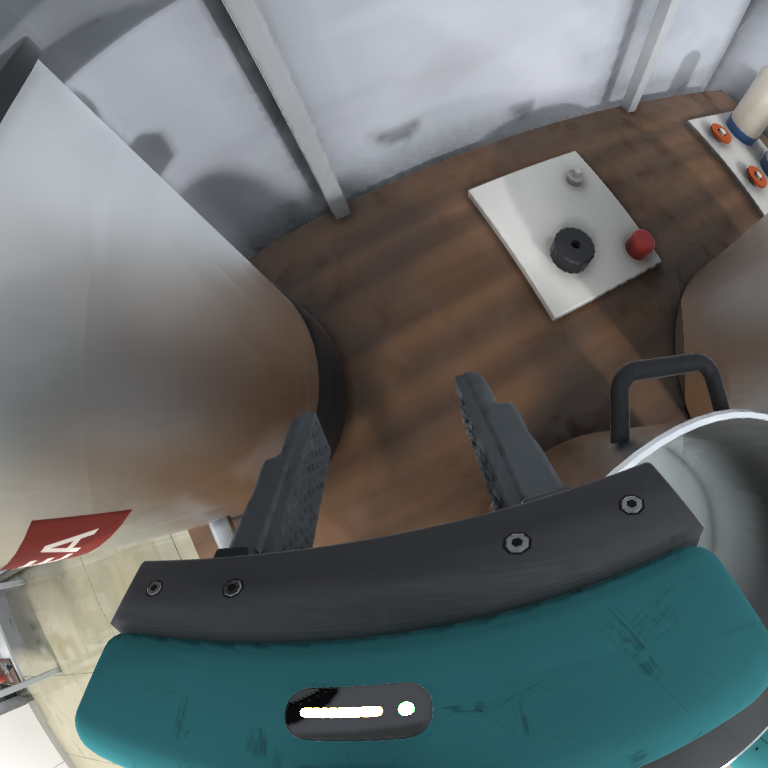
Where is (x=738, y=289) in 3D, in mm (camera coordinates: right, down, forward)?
(258, -69, 188)

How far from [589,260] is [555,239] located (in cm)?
3.4

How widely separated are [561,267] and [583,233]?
0.124 ft

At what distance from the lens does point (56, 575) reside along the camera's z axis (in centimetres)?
115.8

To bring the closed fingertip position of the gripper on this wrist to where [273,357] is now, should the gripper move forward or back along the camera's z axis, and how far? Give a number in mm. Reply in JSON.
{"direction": "forward", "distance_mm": 38}

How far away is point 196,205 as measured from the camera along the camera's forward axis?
28.8 cm

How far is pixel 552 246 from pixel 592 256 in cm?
3.7

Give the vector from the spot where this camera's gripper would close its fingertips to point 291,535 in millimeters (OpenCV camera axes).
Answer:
(-28, 29, -54)

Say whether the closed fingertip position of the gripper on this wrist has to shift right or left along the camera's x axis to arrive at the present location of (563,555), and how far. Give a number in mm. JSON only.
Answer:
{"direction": "right", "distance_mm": 25}

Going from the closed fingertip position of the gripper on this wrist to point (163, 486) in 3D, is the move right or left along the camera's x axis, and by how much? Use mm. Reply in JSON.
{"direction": "left", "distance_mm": 86}

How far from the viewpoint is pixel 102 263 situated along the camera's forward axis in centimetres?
7.9

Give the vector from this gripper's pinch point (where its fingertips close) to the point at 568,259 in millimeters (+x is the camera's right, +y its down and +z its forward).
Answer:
(153, -117, 133)

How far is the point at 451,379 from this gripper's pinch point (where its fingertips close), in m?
0.171

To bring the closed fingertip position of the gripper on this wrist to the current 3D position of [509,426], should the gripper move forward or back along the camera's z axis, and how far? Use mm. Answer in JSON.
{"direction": "back", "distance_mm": 48}

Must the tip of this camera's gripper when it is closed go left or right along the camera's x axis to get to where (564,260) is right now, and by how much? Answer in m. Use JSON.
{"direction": "right", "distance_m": 0.150}

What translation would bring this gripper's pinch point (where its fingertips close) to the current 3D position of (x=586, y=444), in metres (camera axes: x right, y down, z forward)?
(0.118, 0.024, 0.052)

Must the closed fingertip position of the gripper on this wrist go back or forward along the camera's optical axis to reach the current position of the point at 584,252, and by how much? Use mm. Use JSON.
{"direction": "forward", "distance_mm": 131}

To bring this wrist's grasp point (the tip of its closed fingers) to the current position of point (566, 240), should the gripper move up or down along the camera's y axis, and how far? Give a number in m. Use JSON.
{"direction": "up", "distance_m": 0.135}

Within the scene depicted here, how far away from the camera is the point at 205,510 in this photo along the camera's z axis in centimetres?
17.4

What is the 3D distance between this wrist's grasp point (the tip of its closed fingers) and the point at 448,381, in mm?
171
